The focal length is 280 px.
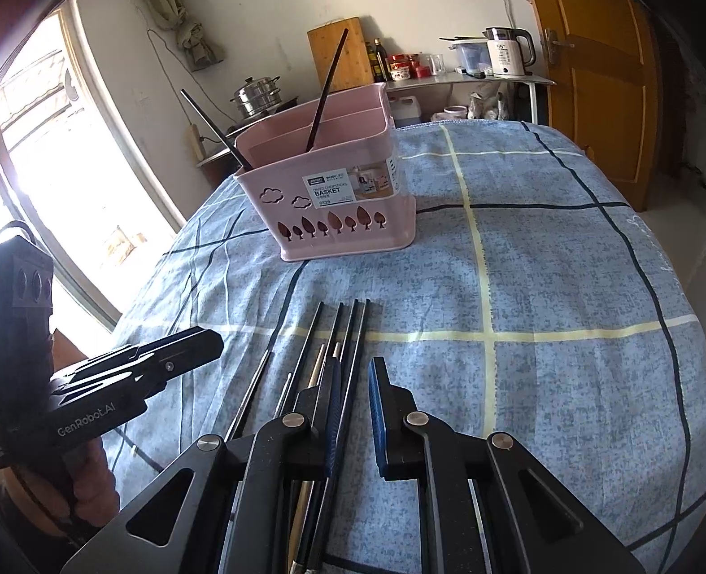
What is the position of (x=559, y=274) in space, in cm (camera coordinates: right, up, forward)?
(16.3, 1.2, 17.3)

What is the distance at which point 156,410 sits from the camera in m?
0.204

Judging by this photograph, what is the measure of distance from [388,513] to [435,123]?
581mm

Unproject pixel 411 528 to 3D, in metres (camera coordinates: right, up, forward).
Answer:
(0.032, -0.128, 0.102)

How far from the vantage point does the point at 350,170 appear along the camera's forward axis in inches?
8.06

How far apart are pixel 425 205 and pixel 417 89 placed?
1.372m

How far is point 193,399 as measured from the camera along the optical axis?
20.3cm

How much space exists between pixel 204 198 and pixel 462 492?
67.98 inches

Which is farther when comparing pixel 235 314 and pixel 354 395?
pixel 235 314

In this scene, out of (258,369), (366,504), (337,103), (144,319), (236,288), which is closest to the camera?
(366,504)

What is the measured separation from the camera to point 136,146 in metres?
0.927

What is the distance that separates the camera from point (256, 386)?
196 millimetres

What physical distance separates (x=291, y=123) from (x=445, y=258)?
0.216m

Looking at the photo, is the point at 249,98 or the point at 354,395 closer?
the point at 354,395

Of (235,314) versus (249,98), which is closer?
(235,314)

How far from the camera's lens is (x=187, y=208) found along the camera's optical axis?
1301mm

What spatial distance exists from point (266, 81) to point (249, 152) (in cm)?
132.6

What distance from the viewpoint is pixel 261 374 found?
0.664 ft

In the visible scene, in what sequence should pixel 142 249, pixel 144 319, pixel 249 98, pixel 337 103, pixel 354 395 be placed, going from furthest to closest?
pixel 142 249
pixel 249 98
pixel 144 319
pixel 337 103
pixel 354 395

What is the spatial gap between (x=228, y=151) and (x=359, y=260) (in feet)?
4.491

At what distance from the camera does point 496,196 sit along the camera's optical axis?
26.0cm

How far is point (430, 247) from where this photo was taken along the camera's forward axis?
0.235 m

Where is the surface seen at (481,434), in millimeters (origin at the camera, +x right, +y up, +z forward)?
(73, -82, 128)
